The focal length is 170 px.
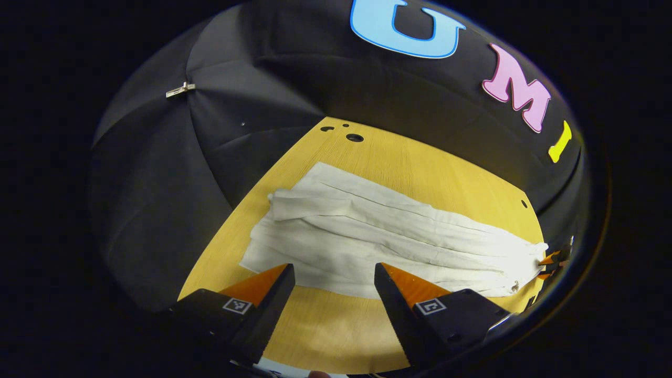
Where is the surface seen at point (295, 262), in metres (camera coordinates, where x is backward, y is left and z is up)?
(-0.199, 0.053, -0.105)

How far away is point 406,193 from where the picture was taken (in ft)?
1.125

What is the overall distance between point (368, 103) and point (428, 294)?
595 mm

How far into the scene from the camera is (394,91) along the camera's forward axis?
42.1cm

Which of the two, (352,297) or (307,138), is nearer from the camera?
(352,297)

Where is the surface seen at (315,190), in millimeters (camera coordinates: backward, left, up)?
(-301, 37, 2)

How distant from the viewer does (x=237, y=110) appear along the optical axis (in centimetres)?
44.5

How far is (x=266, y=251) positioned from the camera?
0.205m

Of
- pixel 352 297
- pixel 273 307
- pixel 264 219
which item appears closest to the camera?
pixel 273 307

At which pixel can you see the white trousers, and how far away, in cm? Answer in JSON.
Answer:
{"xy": [388, 236], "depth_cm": 24.4}

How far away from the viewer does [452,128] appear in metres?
0.457

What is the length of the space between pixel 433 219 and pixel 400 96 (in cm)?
43.3

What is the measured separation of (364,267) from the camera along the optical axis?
201 mm

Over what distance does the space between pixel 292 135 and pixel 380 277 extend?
0.626m

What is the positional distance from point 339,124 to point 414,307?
61.9 cm

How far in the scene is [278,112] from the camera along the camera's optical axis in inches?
20.55

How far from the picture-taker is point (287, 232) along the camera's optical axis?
230mm

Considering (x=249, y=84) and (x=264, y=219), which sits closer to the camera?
(x=264, y=219)
